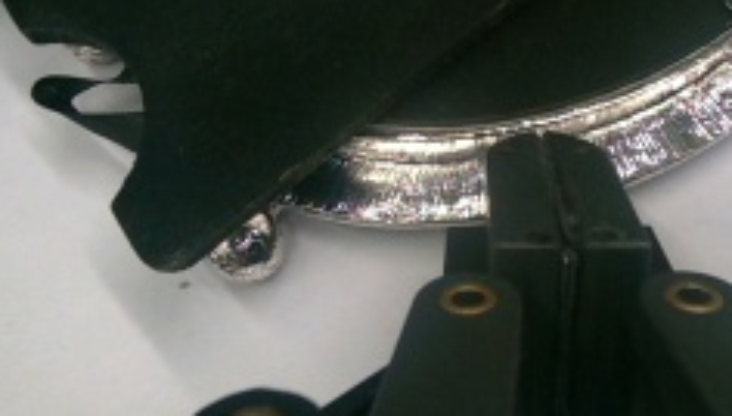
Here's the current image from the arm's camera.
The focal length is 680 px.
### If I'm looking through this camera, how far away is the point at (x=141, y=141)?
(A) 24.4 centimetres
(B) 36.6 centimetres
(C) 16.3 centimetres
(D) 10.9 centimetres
D

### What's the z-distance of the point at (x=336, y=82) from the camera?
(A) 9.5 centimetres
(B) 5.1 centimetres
A

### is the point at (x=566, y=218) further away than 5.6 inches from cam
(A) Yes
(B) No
B

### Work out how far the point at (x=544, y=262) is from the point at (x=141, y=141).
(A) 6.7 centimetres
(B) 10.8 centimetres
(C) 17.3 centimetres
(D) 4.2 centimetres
A

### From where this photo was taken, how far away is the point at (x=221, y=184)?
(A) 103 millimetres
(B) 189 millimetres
A

